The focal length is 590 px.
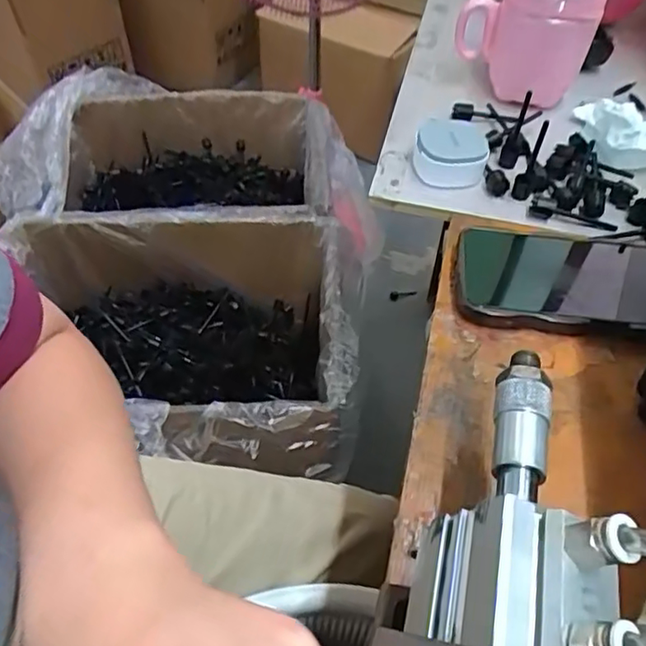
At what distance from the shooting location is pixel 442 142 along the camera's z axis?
1.485ft

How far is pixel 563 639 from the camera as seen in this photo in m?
0.178

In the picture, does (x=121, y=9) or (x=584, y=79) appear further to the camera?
(x=121, y=9)

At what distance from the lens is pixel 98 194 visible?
1072 millimetres

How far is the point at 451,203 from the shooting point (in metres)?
0.447

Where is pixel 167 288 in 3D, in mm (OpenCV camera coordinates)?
(-234, -52, 896)

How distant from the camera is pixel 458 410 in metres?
0.332

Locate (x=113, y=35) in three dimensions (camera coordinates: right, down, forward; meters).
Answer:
(-0.605, -0.828, 1.715)

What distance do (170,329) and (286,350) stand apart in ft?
0.593

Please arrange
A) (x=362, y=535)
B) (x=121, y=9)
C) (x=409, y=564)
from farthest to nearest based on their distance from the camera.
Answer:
(x=121, y=9) → (x=362, y=535) → (x=409, y=564)

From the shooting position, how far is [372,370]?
1.466 metres

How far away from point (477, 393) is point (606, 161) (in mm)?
244

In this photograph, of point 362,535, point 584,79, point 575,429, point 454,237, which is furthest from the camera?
point 584,79

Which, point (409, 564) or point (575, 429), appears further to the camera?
point (575, 429)

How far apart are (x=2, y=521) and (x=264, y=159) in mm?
856

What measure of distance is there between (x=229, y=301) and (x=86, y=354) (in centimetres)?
56.4

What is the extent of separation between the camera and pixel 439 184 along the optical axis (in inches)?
18.39

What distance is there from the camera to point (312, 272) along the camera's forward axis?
0.879m

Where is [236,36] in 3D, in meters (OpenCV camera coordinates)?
(-0.257, -0.846, 1.755)

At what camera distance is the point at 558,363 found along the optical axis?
0.350 meters

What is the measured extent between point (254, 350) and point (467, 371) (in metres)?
0.569

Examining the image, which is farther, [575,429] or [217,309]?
[217,309]
